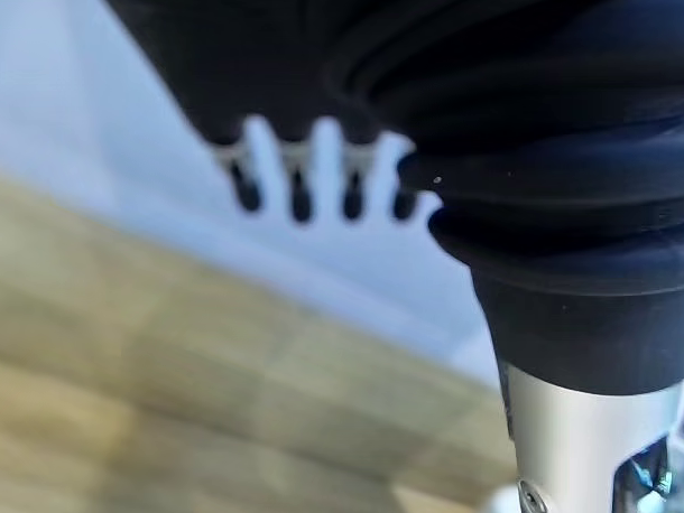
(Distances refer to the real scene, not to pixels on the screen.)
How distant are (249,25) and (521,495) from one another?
15.8cm

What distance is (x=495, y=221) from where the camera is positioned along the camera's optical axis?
0.072 metres

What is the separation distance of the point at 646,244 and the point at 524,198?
0.022 m

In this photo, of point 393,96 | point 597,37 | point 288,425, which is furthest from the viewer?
point 288,425

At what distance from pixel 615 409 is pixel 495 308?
3.6 cm

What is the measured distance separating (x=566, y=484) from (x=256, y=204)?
15.4 cm

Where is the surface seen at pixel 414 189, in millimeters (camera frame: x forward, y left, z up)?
(78, -16, 14)

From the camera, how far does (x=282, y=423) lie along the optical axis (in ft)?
0.733

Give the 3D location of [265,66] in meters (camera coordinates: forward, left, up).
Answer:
(0.081, 0.017, 0.042)

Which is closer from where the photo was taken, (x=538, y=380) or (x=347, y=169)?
(x=538, y=380)

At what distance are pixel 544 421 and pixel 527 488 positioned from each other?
3.9cm

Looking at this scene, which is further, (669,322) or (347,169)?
(347,169)

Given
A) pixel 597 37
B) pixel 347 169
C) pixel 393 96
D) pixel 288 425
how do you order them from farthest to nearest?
pixel 288 425
pixel 347 169
pixel 393 96
pixel 597 37

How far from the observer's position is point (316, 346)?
25.0 cm

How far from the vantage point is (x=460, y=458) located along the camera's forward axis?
0.264 meters

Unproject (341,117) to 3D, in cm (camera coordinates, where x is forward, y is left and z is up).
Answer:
(10.1, 0.0, 3.9)

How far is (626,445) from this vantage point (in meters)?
0.086

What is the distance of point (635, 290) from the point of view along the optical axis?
61 millimetres

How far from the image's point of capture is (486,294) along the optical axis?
85 mm

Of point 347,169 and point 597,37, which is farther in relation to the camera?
point 347,169

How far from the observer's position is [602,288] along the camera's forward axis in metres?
0.061

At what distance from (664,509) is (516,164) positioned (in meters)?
0.242

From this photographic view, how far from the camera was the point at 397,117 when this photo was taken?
0.236 feet
